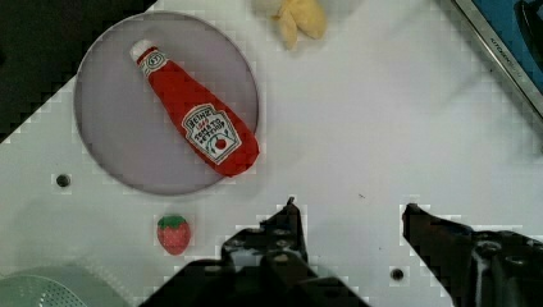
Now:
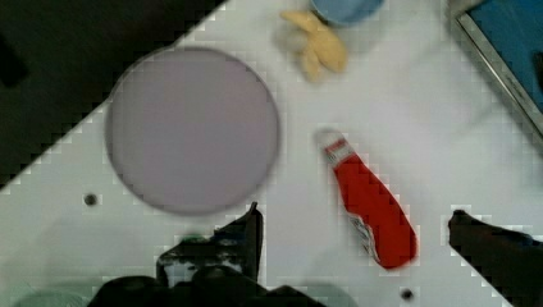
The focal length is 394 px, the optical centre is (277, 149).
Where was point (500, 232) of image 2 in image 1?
on the gripper
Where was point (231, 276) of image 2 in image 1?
on the gripper
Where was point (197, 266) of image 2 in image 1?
on the gripper
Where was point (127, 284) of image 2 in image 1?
on the gripper
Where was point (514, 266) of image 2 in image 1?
on the gripper
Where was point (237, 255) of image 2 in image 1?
on the gripper
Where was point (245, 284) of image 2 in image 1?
on the gripper
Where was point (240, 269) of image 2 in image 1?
on the gripper
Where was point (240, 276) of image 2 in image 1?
on the gripper
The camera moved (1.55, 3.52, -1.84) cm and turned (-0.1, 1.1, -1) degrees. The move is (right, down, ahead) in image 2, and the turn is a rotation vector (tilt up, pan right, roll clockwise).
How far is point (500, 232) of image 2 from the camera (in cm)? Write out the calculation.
Match in image 1: it moves with the camera, so can't triangulate
Depth: about 14.3 cm
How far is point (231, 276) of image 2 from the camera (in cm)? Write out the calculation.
Match in image 1: it moves with the camera, so can't triangulate
Depth: about 9.8 cm
